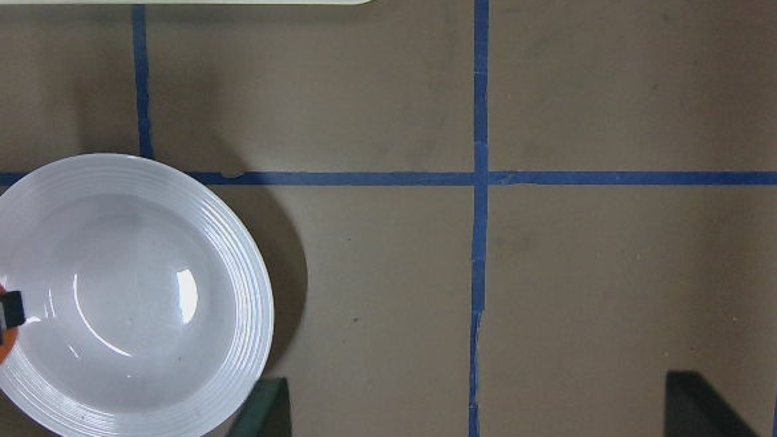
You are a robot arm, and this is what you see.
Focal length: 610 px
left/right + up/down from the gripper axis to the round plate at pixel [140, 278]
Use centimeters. 22.9 cm left; 5.4 cm down
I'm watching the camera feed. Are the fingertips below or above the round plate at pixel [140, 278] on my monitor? below
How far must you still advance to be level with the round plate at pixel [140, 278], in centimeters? 29.8 cm
